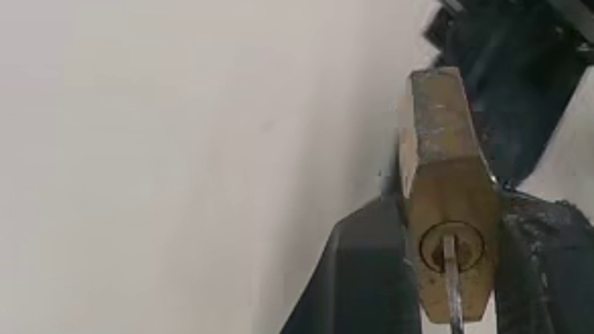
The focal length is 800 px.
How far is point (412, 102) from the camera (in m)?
0.12
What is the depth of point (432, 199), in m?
0.10
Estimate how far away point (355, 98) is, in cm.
39.6
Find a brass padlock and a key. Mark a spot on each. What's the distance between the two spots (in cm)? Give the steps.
Brass padlock: pixel (447, 215), depth ≈ 9.6 cm
Key: pixel (457, 310), depth ≈ 9.4 cm
Gap in the image plane ≈ 1.1 cm
Depth gap = 9.6 − 9.4 = 0.2 cm
Distance = √(gap in the image plane² + depth gap²) = √(1.1² + 0.2²) = 1.1 cm
